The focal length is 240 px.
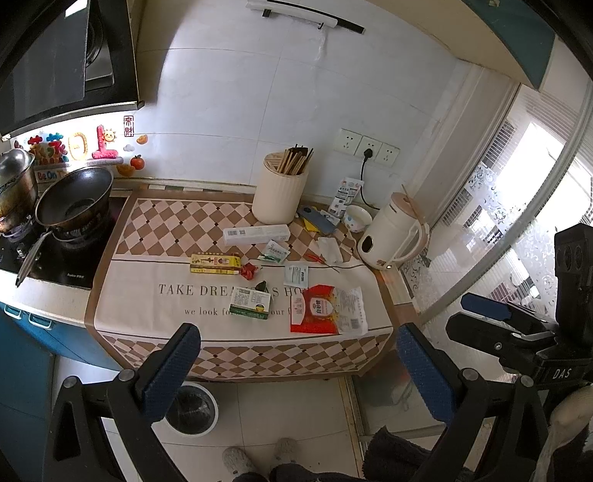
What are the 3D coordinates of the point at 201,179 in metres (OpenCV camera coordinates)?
(-0.354, -0.236, 0.817)

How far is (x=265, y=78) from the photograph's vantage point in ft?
1.927

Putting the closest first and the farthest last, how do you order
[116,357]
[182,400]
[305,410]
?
1. [116,357]
2. [182,400]
3. [305,410]

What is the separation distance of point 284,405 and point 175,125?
4.451 ft

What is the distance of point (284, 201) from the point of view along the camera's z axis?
0.752m

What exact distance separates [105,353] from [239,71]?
0.933 metres

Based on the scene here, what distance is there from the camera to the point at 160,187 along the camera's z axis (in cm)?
77.6

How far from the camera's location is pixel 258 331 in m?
0.531

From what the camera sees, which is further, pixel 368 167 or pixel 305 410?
pixel 305 410

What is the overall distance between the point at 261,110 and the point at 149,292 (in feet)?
2.060

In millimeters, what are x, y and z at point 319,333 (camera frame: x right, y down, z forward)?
(58, 236, 566)

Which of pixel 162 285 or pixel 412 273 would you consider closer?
pixel 162 285

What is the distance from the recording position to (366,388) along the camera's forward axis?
1061 mm

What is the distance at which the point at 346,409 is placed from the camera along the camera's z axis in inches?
42.58

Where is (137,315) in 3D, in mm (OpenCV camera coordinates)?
(-387, 173, 454)

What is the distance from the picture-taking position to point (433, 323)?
77.5 cm

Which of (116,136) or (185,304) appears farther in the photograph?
(116,136)

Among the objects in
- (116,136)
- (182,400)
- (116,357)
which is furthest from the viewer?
(182,400)

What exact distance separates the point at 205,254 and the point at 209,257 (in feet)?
0.100

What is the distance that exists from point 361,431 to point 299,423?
0.374 m

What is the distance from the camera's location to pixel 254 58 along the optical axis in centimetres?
53.2

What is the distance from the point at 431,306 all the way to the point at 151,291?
37.40 inches

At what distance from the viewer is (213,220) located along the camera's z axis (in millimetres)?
756
